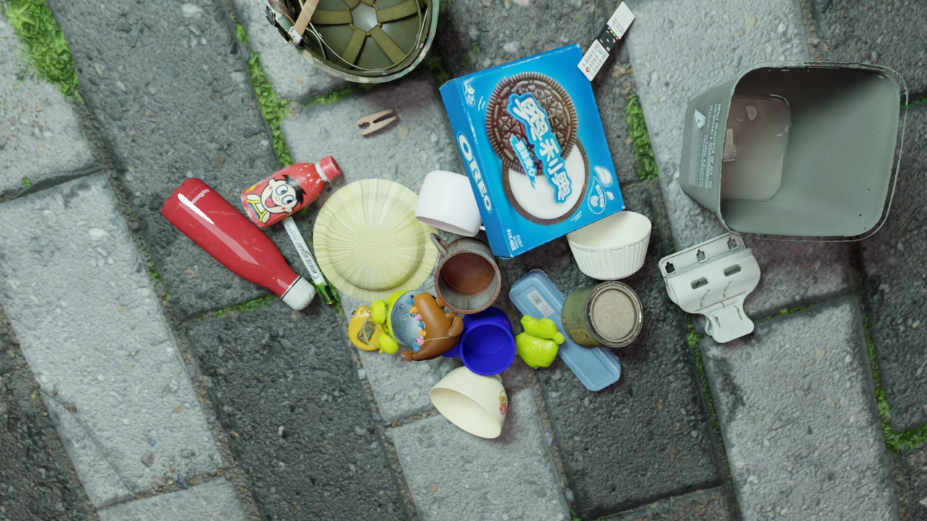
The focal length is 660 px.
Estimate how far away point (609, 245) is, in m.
0.894
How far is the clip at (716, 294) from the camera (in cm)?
95.3
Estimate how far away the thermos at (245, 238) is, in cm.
94.6
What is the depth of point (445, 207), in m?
0.879
